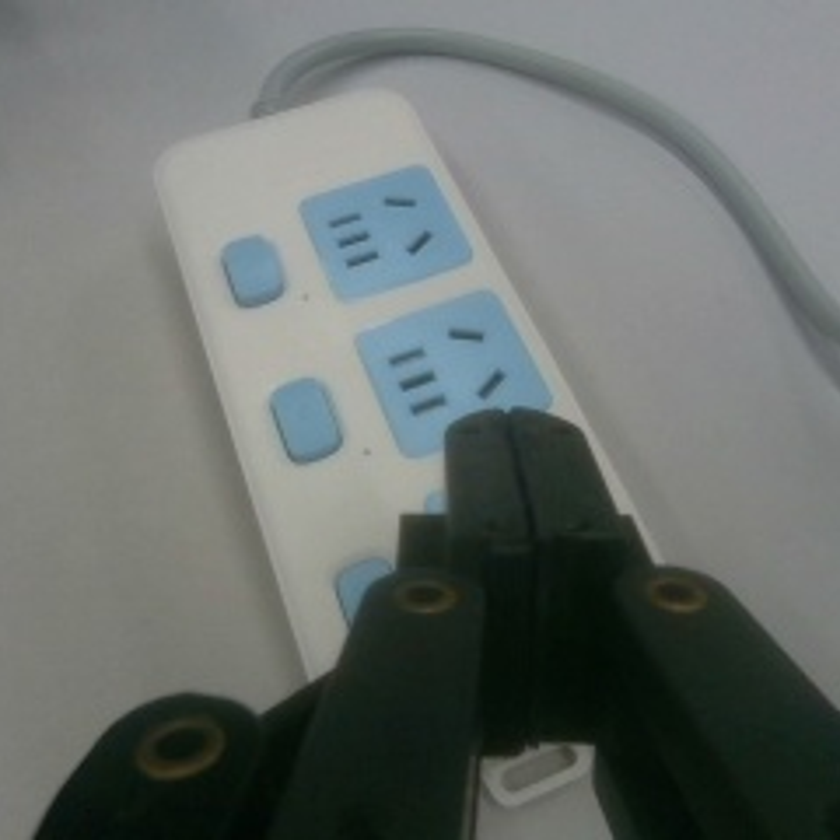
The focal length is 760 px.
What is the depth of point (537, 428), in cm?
11.3
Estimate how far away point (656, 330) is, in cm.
20.5
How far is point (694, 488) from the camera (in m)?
0.18
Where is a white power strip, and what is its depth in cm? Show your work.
Location: (372, 337)
Edges: (228, 420), (504, 276)
Size in the image = √((504 − 228)² + (420 − 276)²) = 311 px
Actual size ≈ 7.0 cm
Distance from the camera = focal length × actual size / size in the image = 760 × 7.0 / 311 = 17.1 cm
